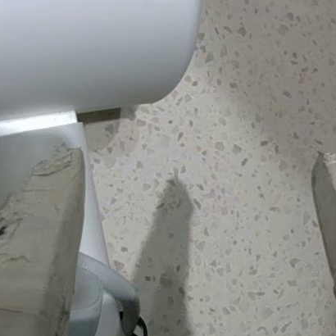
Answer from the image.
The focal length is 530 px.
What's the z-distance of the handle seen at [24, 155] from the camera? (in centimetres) 14.9
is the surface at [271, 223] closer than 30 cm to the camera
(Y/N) Y
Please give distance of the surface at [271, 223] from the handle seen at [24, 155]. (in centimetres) 12.9
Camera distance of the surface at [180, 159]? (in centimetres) 22.1
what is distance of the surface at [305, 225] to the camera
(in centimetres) 24.9
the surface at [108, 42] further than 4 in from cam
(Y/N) Y
